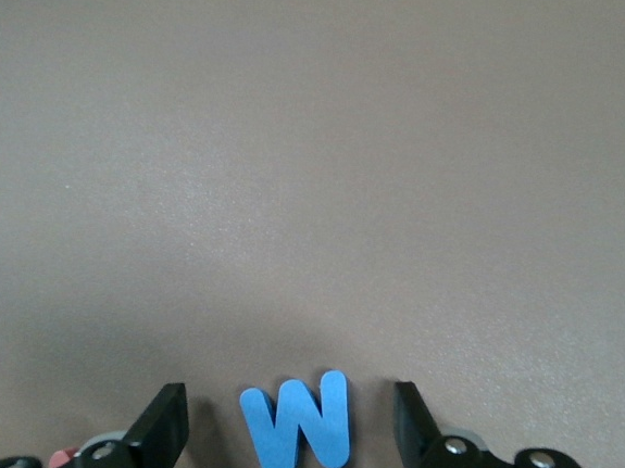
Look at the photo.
### How far back from the lens is point [120, 380]?
Estimated at 6.5 inches.

### What's the range from the camera to point [313, 459]?
Approximately 5.8 inches.

### Quick one: depth of point [244, 209]?
The depth is 7.1 inches.

### How much distance separates the camera from point [274, 216]?
Estimated at 7.0 inches.

### How far is point [547, 114] from me, looking through this camera?
7.1 inches from the camera.

### What's the depth of point [402, 250] in this frame?
Estimated at 6.6 inches.

### What's the distance between point [274, 216] and point [120, 380]?
Around 3.5 inches.

